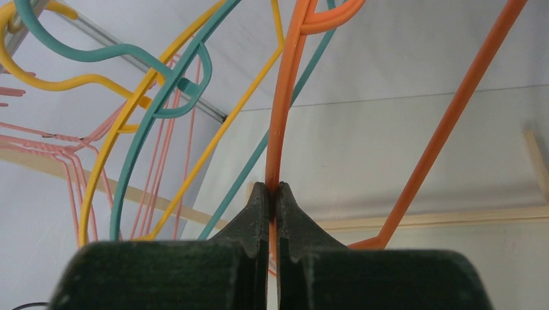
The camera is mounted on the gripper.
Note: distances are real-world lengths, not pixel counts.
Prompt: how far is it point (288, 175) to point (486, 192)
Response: Around 42.1 cm.

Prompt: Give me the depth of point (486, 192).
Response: About 45.5 cm.

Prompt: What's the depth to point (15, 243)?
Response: 65.9 cm or so.

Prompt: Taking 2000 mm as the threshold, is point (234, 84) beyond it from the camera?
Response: No.

